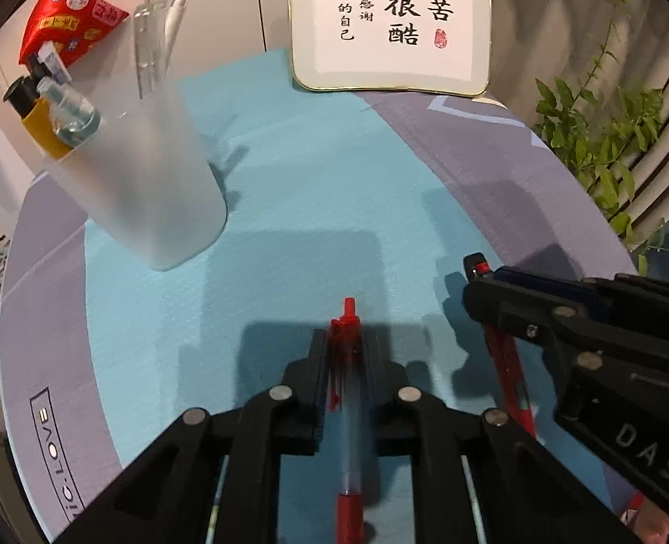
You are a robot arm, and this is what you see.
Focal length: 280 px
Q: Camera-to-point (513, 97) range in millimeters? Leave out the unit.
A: 546
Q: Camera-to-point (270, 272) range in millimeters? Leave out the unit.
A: 144
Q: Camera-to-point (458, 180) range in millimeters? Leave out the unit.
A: 171
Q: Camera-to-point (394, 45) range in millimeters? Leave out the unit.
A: 186
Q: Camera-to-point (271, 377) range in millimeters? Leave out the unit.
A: 122
